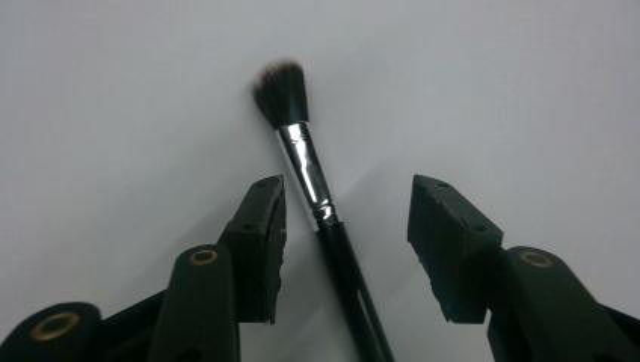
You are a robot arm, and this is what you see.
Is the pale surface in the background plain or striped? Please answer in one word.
Plain

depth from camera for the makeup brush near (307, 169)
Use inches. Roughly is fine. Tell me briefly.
The makeup brush near (307, 169) appears at a camera distance of 5 inches.

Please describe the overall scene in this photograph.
A brush with dark bristles, a silver band and a black handle lies on a plain, pale surface. Two dark gripper fingers extend into view from the lower left and lower right, on either side of the brush. Soft shadows fall across the surface.

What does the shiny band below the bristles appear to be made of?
It appears to be made of metal.

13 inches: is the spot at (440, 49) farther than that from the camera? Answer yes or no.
No.

